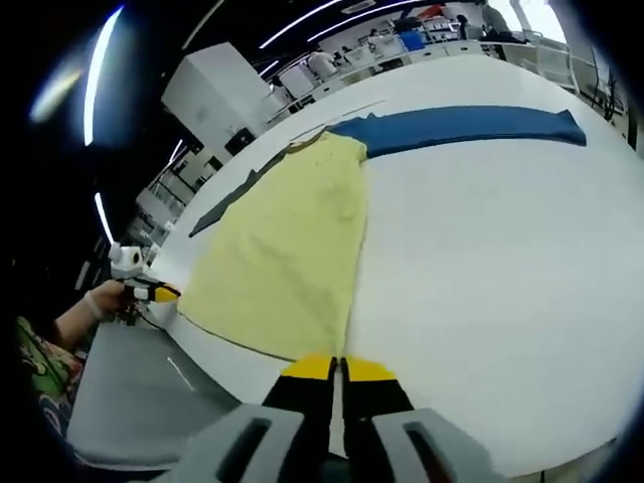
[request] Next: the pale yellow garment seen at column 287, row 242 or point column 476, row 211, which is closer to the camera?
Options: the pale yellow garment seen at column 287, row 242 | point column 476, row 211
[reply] point column 476, row 211
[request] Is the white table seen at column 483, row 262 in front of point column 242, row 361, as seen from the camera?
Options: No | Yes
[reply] Yes
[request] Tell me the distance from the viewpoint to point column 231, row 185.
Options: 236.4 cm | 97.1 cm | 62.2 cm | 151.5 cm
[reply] 62.2 cm
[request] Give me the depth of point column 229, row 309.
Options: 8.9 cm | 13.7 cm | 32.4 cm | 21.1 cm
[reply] 21.1 cm
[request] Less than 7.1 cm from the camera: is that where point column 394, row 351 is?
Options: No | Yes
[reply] No
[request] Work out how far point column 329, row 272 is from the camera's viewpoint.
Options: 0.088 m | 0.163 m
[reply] 0.163 m
